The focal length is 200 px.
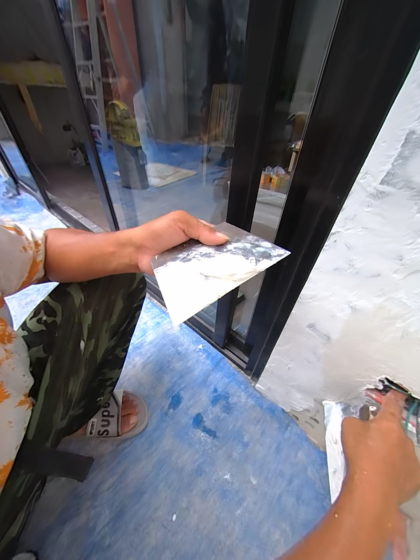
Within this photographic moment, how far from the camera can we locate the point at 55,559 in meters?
0.37

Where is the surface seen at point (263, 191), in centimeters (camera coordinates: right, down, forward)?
(44.1, -72.7, 167.7)

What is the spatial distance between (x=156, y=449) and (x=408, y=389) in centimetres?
53.2

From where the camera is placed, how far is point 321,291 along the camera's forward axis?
306 millimetres

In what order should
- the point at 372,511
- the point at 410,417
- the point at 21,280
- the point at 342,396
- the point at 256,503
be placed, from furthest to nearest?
the point at 256,503, the point at 342,396, the point at 410,417, the point at 21,280, the point at 372,511

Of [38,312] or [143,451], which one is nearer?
[38,312]

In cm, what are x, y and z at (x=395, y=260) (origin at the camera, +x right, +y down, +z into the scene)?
(20.9, -2.2, 23.0)

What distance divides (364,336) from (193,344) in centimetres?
52.5

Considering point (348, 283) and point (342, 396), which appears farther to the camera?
point (342, 396)

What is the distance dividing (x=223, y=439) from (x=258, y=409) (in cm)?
11.6

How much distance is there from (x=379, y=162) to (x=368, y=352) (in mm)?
255

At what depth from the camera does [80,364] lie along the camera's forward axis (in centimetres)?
33.4

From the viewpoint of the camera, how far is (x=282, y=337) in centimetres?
41.0

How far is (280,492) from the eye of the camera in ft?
1.49

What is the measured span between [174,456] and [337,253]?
22.00 inches

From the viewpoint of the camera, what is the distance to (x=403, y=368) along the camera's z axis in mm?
282

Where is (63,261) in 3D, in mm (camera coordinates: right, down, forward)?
(-233, -30, 324)

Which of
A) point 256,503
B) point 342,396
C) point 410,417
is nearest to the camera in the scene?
point 410,417

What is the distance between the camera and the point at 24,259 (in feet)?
0.92

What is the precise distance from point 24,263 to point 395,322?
500 millimetres

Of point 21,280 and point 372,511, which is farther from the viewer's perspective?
point 21,280

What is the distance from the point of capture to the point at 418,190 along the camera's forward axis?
0.19 m

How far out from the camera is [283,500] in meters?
0.44
